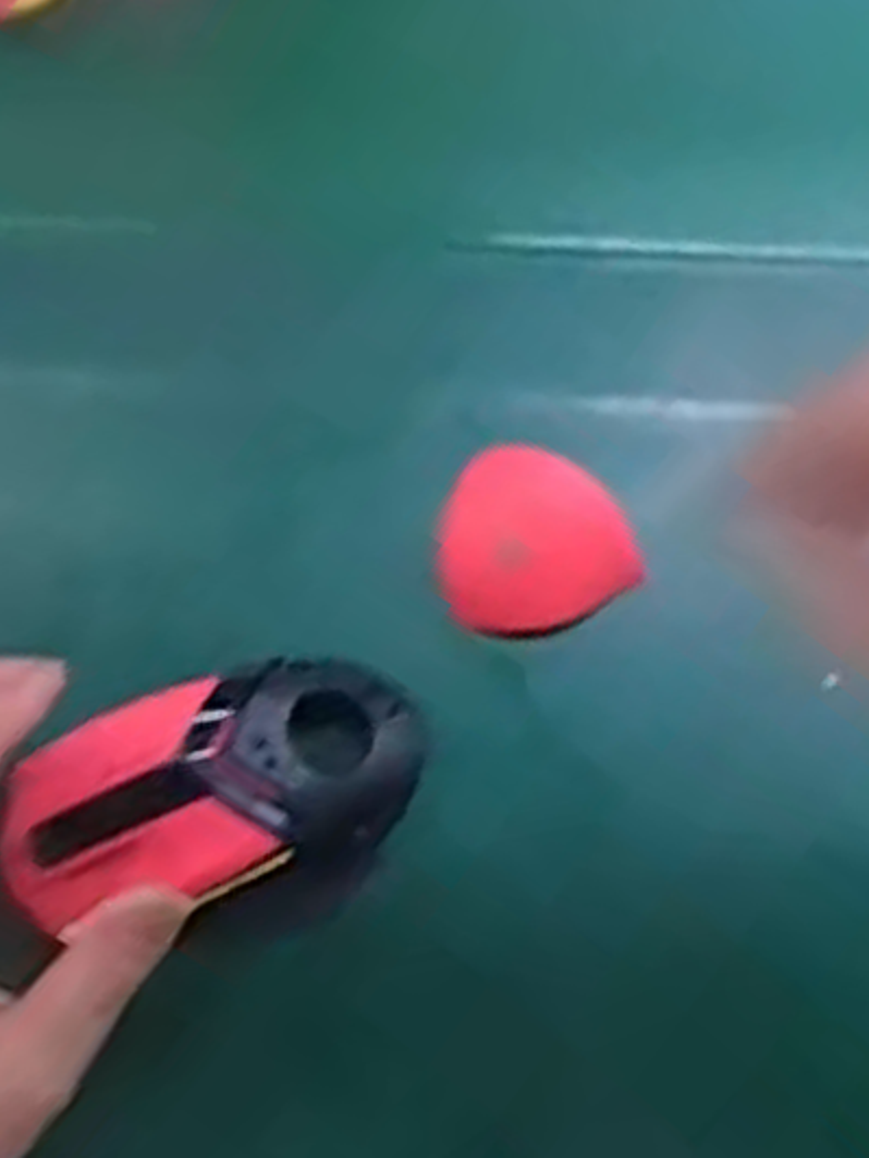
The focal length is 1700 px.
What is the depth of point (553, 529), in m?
0.509
